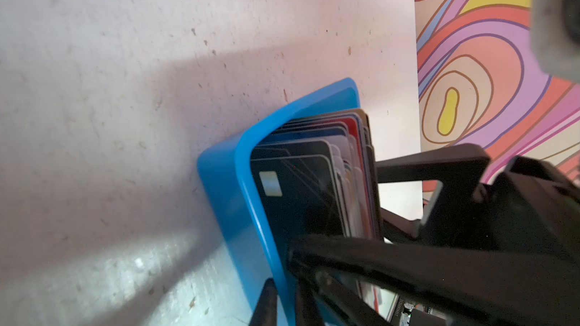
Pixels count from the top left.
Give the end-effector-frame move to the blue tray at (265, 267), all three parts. left 0.006 m, up 0.016 m, back 0.000 m
